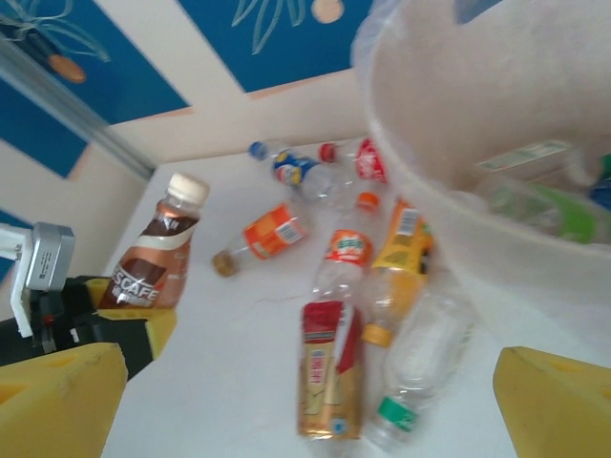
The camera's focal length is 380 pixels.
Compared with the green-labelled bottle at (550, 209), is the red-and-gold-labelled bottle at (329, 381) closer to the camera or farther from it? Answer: farther
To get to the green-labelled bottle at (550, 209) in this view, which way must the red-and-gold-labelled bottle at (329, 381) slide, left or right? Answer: right
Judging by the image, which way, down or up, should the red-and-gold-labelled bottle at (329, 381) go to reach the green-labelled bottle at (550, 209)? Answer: up
